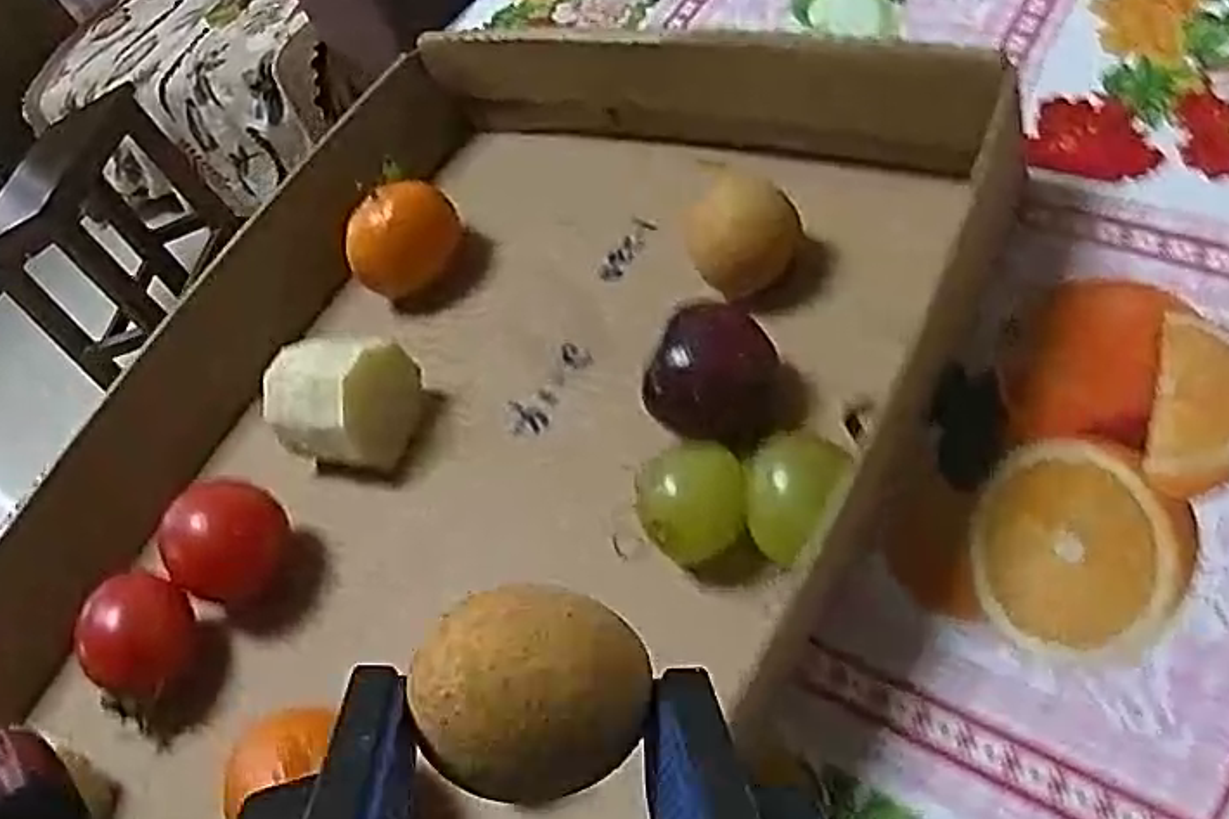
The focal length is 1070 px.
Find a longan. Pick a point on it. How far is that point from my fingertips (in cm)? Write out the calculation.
Where the fingertips would meet: pixel (529, 718), depth ≈ 12.9 cm
Longan: pixel (530, 693), depth ≈ 11.1 cm
Ahead = object depth - fingertip depth = 11.1 - 12.9 = -1.8 cm
Right of the fingertips ≈ 0.0 cm
Down from the fingertips ≈ -0.8 cm
Distance = sqrt(ahead^2 + right^2 + down^2) = sqrt((-1.8)^2 + 0.0^2 + (-0.8)^2) = 2.0 cm
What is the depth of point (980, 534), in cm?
18.9
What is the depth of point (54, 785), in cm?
17.9
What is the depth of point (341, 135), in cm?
33.0
